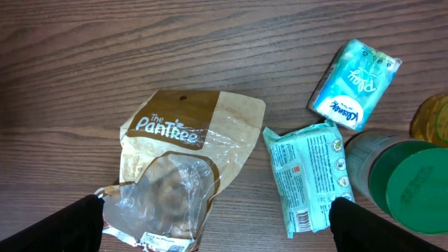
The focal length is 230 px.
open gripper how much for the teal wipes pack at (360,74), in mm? approx. 54 millimetres
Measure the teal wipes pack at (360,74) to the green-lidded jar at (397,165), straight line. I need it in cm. approx. 8.9 centimetres
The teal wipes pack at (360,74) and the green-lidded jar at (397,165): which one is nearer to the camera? the green-lidded jar
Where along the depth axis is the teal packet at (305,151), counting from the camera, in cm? approx. 22.0 centimetres
